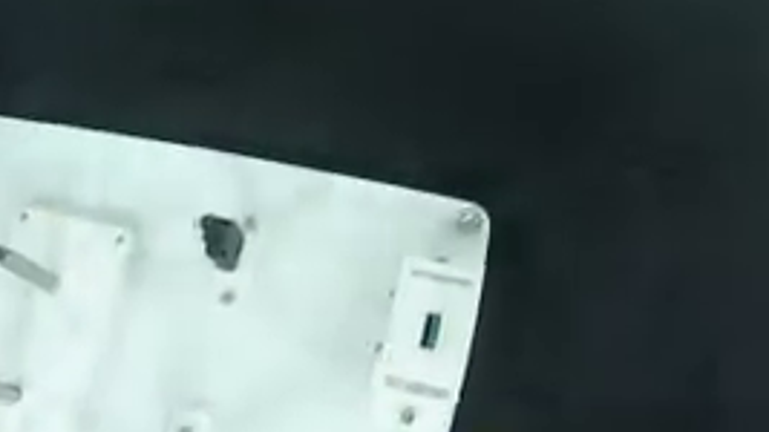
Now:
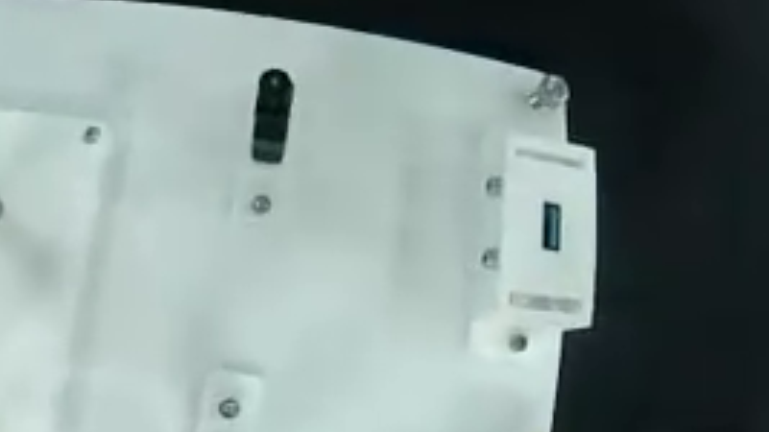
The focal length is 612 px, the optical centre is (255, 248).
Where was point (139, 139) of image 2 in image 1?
[152, 245]
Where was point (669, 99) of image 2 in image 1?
[605, 219]
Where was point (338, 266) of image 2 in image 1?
[276, 345]
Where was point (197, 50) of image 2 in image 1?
[202, 184]
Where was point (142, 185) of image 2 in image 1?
[153, 276]
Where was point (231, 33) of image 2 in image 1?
[229, 173]
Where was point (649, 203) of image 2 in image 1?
[564, 312]
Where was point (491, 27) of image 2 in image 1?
[437, 162]
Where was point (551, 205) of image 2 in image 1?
[433, 315]
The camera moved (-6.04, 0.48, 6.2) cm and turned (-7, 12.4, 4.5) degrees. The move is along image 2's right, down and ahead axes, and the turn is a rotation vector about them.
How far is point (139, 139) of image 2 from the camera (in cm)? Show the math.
In image 1: (152, 245)
Lens distortion: small
Without the rotation = (152, 245) rotated by (7, -12.4, -4.5) degrees = (4, 181)
Parallax in x = 4 − 139 = -135 px
Pixels from centre = 4 − 255 = -251 px
Depth = (focal length × move right − pixels from centre × move ahead) ÷ parallax = (612 × (-6.04) − (-251) × 6.2) ÷ (-135) = (-3696.48 − (-1556.2)) ÷ (-135) = -2140.28 ÷ (-135) = 15.9 cm
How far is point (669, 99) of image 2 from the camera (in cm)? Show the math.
In image 1: (605, 219)
Lens distortion: too large to triangulate
Estimated depth ≈ 18.1 cm
